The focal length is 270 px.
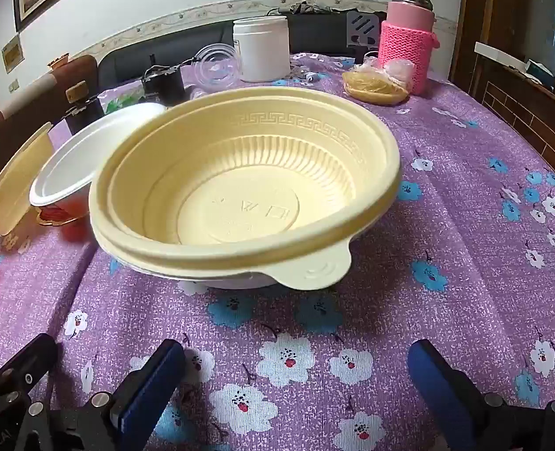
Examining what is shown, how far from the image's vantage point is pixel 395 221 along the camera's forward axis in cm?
15.8

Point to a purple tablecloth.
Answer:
[454, 293]

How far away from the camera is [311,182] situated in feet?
0.508

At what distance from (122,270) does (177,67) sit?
318mm

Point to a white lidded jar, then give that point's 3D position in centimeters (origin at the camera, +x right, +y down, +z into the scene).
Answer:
(262, 50), at (-2.7, -26.2, 34.0)

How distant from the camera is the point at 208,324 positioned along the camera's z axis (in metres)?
0.119

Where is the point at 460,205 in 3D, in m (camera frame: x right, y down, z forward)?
(0.133, -0.019, 0.167)

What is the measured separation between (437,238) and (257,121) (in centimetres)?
13.6

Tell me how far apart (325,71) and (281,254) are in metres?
0.430

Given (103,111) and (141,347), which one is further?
(103,111)

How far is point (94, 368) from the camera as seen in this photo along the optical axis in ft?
0.333

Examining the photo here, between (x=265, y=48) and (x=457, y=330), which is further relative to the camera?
(x=265, y=48)

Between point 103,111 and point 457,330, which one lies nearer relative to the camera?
point 457,330

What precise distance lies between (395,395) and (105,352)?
0.142 meters

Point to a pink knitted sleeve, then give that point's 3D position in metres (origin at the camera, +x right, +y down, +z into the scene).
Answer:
(405, 42), at (0.165, -0.260, 0.279)

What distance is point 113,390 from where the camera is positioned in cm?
9.4

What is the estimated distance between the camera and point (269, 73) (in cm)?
37.0

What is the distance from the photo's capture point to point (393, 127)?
0.250 meters

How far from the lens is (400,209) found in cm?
16.6

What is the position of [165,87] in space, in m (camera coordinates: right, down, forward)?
(-0.155, -0.194, 0.316)

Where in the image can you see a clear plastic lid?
(217, 65)
